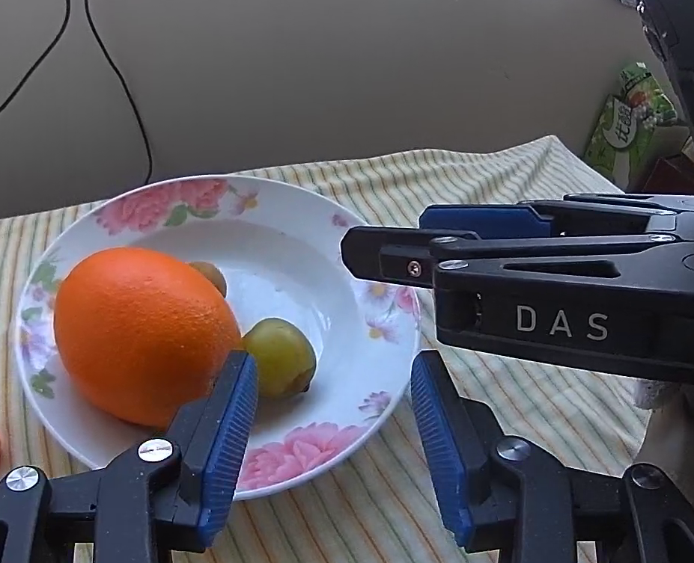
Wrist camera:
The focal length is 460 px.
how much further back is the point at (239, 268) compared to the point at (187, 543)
0.170m

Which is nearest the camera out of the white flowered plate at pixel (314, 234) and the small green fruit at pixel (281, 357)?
The small green fruit

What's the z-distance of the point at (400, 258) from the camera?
0.145m

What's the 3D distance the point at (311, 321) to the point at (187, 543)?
0.155m

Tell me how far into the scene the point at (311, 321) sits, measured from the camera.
0.220m

